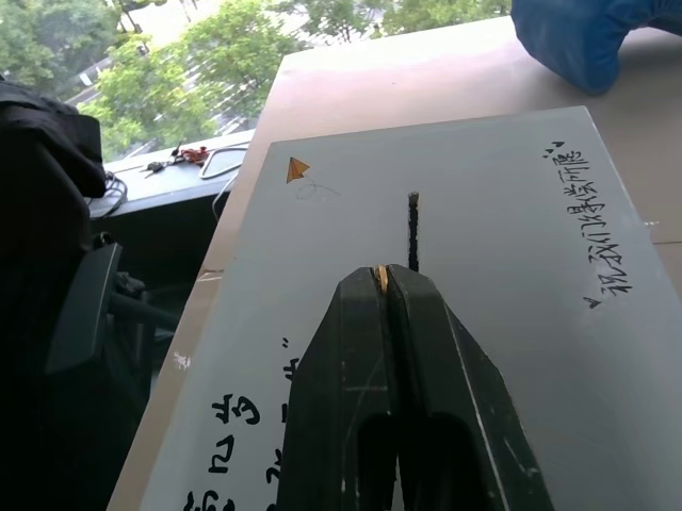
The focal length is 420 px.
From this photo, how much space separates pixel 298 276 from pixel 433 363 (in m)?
0.076

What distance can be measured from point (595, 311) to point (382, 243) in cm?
6.1

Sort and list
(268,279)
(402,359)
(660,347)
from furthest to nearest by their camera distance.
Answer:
(268,279), (660,347), (402,359)

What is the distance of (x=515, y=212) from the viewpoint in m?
0.131

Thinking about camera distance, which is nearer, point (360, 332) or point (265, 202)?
point (360, 332)

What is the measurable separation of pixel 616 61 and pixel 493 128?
11.52 inches

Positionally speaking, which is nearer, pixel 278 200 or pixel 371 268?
pixel 371 268

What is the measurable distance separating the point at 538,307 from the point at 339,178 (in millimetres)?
83

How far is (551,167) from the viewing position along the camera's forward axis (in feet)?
0.460

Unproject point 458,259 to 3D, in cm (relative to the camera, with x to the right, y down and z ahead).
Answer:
(3.5, 0.0, 12.5)

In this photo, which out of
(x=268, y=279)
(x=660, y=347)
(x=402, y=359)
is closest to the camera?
(x=402, y=359)

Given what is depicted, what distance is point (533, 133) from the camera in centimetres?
15.3

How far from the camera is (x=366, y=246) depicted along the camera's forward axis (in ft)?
0.440

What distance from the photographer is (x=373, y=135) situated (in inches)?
6.81

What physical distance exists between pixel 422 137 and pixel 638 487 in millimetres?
126

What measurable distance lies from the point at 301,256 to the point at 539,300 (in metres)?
0.072

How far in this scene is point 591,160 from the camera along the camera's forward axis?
13.9cm

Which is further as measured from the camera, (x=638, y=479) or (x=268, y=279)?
(x=268, y=279)

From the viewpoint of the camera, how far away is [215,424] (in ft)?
0.360

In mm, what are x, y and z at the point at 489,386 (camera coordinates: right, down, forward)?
(21, 18, 61)

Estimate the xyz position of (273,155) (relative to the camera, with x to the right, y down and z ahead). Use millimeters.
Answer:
(-28, -43, 179)

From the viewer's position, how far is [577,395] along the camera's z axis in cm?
9.6

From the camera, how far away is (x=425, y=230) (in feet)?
0.438
